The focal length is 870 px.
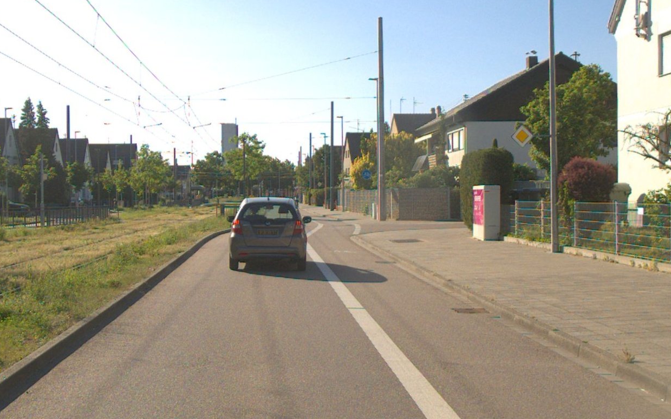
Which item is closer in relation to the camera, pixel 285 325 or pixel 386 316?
pixel 285 325

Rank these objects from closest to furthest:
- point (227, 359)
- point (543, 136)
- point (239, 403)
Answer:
point (239, 403)
point (227, 359)
point (543, 136)

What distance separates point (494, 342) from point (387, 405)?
348cm

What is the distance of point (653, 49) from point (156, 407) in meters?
25.9

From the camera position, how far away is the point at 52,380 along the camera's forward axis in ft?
24.6

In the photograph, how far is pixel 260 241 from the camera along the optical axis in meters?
17.8

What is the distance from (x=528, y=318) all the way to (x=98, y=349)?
5422mm

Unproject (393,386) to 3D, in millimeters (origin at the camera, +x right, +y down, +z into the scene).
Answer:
(495, 1454, 7592)

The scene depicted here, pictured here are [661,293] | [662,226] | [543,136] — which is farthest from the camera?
[543,136]

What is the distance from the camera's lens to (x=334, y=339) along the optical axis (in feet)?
33.0

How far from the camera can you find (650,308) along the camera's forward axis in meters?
11.6

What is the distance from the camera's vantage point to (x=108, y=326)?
10.7 metres

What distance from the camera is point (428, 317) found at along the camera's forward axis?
39.3 feet

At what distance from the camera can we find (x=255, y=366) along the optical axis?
8385 millimetres

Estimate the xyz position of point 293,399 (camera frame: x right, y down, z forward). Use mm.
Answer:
(-344, 1467, 7077)

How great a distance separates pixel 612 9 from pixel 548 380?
2627cm

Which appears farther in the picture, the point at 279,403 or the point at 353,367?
the point at 353,367

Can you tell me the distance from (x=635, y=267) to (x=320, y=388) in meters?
11.3

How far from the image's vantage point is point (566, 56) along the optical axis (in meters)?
55.5

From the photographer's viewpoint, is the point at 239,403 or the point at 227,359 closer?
the point at 239,403

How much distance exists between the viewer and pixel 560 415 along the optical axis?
6.71 metres

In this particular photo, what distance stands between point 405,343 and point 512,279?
6.59 metres

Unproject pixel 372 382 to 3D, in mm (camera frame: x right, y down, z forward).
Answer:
(328, 1456, 7775)
